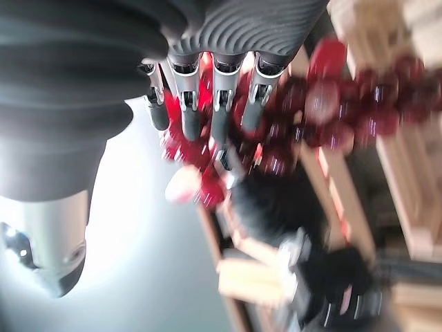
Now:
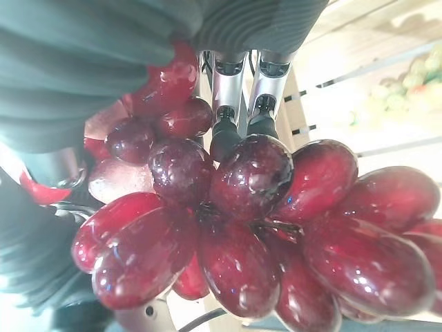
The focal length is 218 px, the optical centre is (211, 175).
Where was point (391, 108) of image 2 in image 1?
out of view
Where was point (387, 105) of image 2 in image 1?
out of view
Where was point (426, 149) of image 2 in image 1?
out of view
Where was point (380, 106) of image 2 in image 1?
out of view
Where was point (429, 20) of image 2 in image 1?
out of view
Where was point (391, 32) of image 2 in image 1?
out of view
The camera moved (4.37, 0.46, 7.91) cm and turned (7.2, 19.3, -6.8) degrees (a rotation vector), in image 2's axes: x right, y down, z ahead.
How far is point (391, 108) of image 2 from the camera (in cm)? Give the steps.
Same point in image 1: out of view, so can't triangulate
Depth by eye ≈ 37.4 cm
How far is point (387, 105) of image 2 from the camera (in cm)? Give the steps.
Same point in image 1: out of view, so can't triangulate
Depth by eye ≈ 37.5 cm
